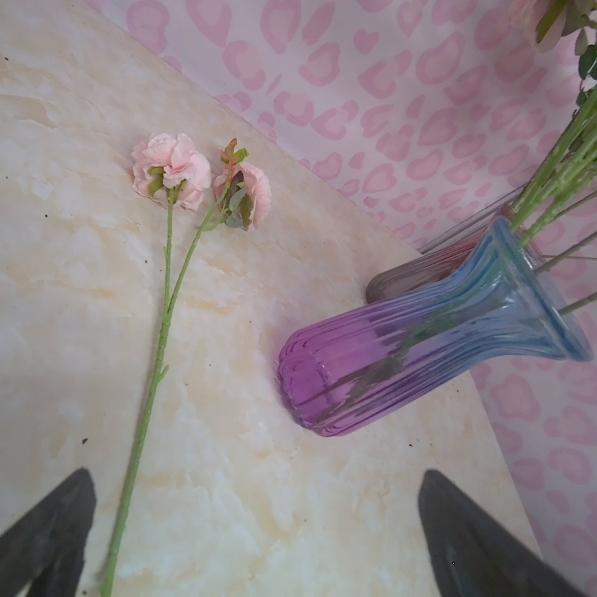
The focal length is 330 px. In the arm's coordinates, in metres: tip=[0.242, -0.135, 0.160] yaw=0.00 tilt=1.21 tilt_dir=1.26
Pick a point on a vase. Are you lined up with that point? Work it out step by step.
Vase: at (373, 357)
Spot straight below the gripper: (78, 528)
Offset right in the image ≈ 0.169 m
Offset up in the image ≈ 0.110 m
Image right, in the arm's axes = (cos(yaw), sin(yaw)) = (cos(0.00), sin(0.00)) = (1.000, 0.000)
Image up, in the arm's axes = (-sin(yaw), cos(yaw)) = (0.000, 1.000)
Move = offset right · image right + offset up · image up = 0.169 · (1.000, 0.000) + 0.110 · (0.000, 1.000) = (0.169, 0.110) m
New position = tip + move = (0.242, -0.135) + (0.169, 0.110) = (0.411, -0.025) m
Length of the move = √(0.169² + 0.110²) = 0.202 m
Lined up (within 0.02 m)? 0.202 ≥ 0.02, so no
